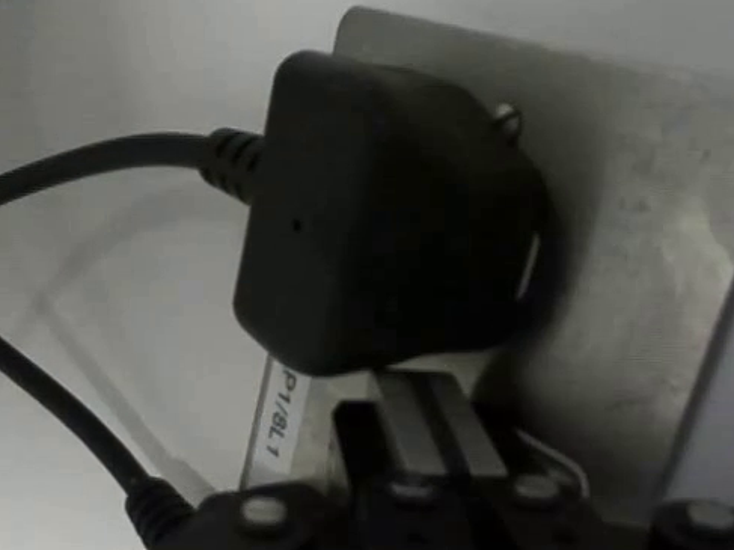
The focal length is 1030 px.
Is it more than 40 centimeters from the camera to the grey metal plate at (666,181)? Return a boolean. Answer: False
I'm checking: the spot at (326,335) further than 7 centimeters from the camera? Return a boolean. Answer: True
How far off is the spot at (556,547) from whoever took this picture? Reply in plain English. Answer: It's roughly 11.9 centimeters from the lens.
Which lies at the greater depth: the spot at (339,6) or the spot at (367,95)? Reply in plain English. Answer: The spot at (339,6) is the farther one.
I'd like the distance from the camera to the spot at (77,407). Reply in plain English. Answer: Approximately 24.0 centimeters.
